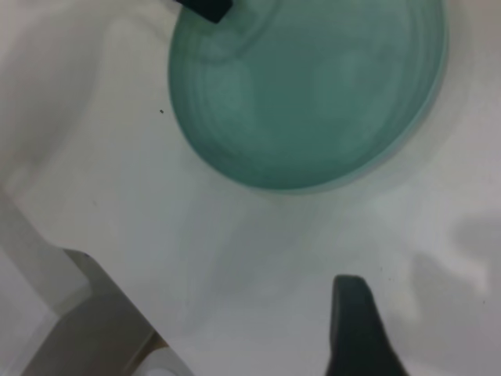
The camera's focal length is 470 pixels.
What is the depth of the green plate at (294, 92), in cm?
33.2
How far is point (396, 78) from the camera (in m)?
0.32
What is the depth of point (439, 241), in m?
0.30
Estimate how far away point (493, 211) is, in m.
0.29
